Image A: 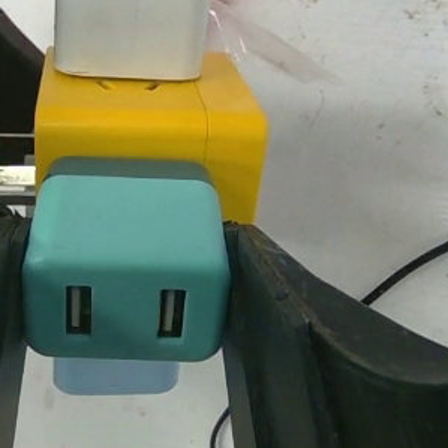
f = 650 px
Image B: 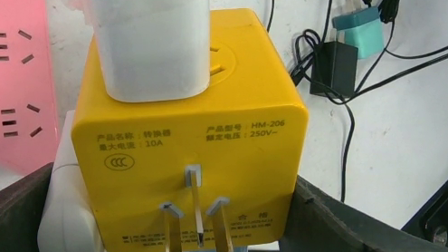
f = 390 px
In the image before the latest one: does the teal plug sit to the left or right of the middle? left
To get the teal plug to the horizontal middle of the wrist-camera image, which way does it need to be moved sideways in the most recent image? left
